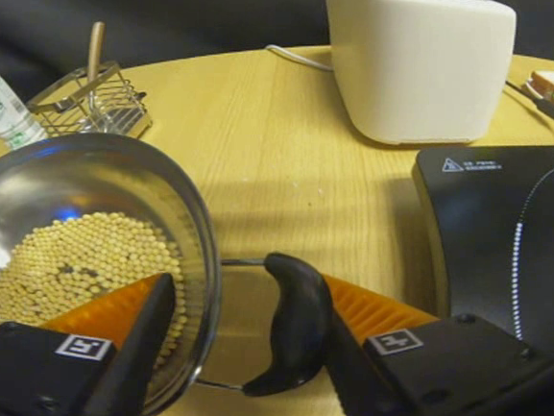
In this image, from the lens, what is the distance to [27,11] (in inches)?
10.86

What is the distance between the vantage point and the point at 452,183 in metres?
0.16

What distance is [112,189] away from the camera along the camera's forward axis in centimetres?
18.7

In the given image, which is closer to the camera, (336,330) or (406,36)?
(336,330)

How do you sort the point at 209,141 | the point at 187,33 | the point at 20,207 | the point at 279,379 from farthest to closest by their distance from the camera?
1. the point at 187,33
2. the point at 209,141
3. the point at 20,207
4. the point at 279,379

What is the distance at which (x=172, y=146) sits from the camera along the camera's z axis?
11.21 inches

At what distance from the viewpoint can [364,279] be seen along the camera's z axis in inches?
6.99

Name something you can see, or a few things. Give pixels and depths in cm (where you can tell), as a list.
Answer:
- pot [66,186]: 18.7 cm
- white toaster [417,57]: 16.2 cm
- black induction cooktop [546,234]

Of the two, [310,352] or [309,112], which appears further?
[309,112]

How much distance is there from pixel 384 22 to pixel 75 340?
0.25 m

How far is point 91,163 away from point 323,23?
0.69m

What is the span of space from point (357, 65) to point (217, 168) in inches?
6.45

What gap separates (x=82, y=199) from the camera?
19.2 cm

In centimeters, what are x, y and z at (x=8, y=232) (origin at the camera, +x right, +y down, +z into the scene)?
(-23.1, 3.4, 16.8)

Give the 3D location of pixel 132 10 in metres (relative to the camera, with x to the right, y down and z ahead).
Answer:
(-0.304, -0.502, 0.436)

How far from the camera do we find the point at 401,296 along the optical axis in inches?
6.54

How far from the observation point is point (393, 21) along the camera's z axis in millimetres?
144

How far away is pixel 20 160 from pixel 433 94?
345mm
